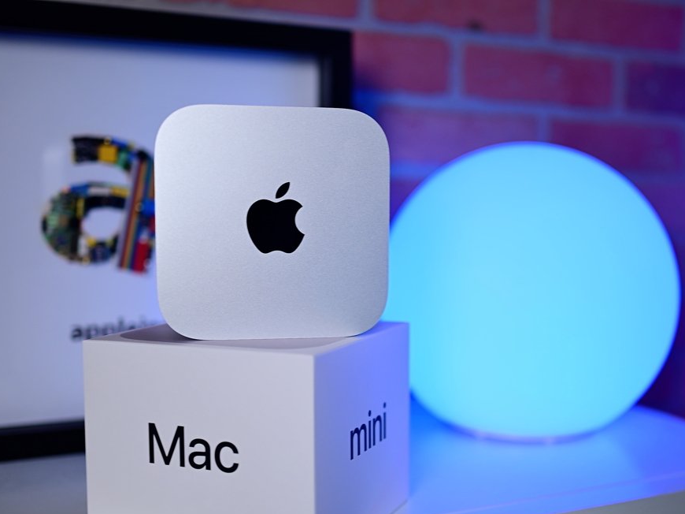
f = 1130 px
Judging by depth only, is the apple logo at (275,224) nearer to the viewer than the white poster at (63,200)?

Yes.

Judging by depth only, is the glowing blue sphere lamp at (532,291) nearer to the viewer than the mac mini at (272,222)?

No.

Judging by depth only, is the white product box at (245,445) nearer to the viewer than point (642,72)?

Yes.

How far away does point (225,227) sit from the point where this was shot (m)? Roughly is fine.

I'd say 0.63 metres.

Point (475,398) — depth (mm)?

Looks like 760 millimetres.

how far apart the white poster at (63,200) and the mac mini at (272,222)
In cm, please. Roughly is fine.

Looks like 24 centimetres.

